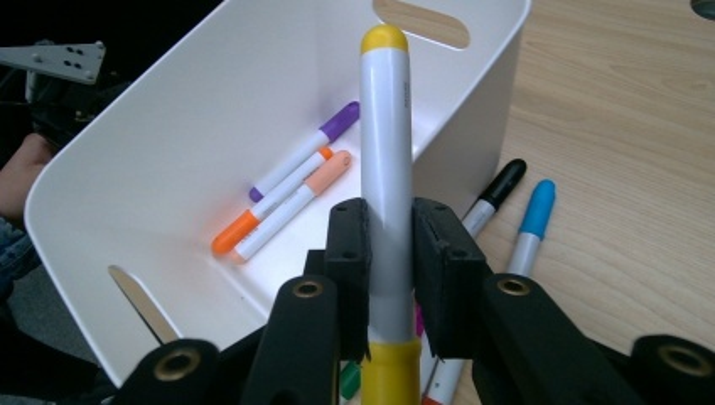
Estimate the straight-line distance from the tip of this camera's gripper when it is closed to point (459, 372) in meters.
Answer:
0.165

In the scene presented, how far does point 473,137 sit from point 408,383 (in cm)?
13.6

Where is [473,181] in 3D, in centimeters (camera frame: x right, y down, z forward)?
(7.6, -1.3, 23.9)

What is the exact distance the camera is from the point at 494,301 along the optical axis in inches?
2.56

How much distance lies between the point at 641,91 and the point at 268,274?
1.109ft

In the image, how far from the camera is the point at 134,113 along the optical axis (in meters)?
0.230

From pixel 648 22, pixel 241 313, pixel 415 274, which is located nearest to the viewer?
pixel 415 274

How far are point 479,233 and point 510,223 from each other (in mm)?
24

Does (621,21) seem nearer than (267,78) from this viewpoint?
No

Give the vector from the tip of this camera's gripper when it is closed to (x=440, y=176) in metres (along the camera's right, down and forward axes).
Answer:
(0.033, -0.019, 0.070)

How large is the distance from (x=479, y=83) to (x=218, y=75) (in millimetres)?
185

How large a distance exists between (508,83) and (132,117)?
0.227 meters

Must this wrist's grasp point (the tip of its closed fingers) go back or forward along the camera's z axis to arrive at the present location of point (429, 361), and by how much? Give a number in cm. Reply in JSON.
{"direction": "forward", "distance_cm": 12.1}

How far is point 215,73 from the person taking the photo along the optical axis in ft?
0.842

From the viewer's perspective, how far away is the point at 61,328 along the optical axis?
1052 mm

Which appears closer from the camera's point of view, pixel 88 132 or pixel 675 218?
pixel 88 132

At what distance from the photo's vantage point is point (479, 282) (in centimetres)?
7.2

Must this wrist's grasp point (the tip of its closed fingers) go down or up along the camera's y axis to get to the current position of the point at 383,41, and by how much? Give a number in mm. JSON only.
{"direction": "up", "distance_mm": 52}

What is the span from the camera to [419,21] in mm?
403

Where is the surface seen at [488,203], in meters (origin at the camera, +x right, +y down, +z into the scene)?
(0.096, 0.001, 0.268)

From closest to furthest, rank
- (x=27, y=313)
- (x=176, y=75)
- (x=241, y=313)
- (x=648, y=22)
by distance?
1. (x=176, y=75)
2. (x=241, y=313)
3. (x=648, y=22)
4. (x=27, y=313)

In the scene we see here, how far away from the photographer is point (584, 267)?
24.7 cm

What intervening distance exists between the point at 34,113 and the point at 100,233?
0.584ft

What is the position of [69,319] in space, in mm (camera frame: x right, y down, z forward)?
(-831, 341, 1054)

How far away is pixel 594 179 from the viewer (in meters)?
0.273

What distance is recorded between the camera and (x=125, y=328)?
173 millimetres
